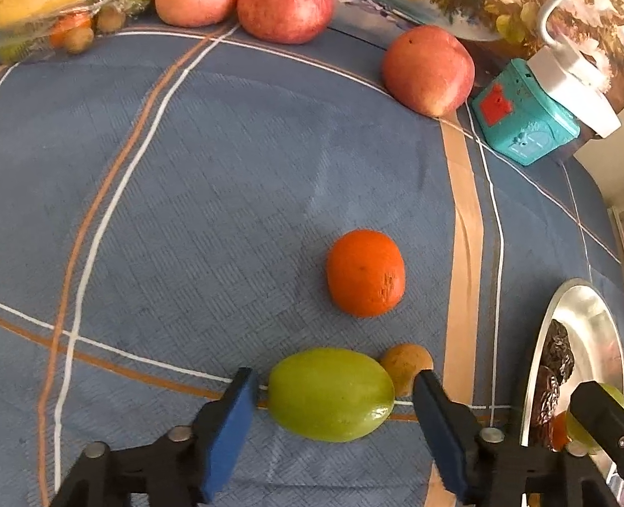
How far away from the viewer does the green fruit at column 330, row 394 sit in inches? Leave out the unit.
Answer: 4.0
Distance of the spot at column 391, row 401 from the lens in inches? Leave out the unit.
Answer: 4.2
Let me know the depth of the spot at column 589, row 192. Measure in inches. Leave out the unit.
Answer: 13.4
